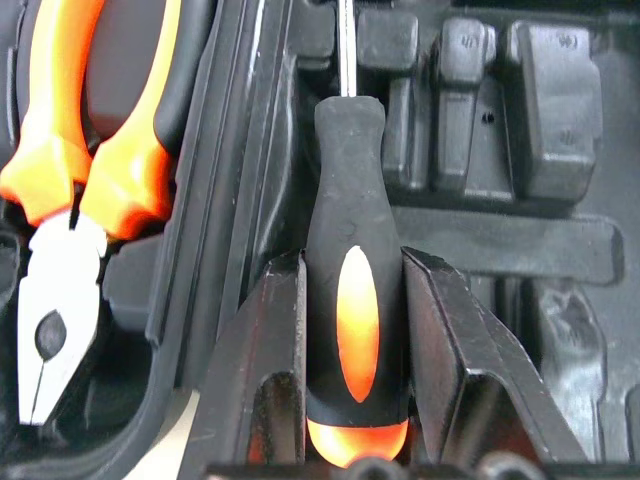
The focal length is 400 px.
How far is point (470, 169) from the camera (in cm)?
10.6
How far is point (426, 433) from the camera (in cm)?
6.9
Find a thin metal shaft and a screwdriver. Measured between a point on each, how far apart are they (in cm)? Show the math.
Thin metal shaft: pixel (343, 15), depth ≈ 11.1 cm
Screwdriver: pixel (356, 320), depth ≈ 7.7 cm
Gap across the image ≈ 8.0 cm
Depth gap = 11.1 − 7.7 = 3.4 cm
Total distance = √(gap across the image² + depth gap²) = √(8.0² + 3.4²) = 8.7 cm
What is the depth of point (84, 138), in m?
0.11
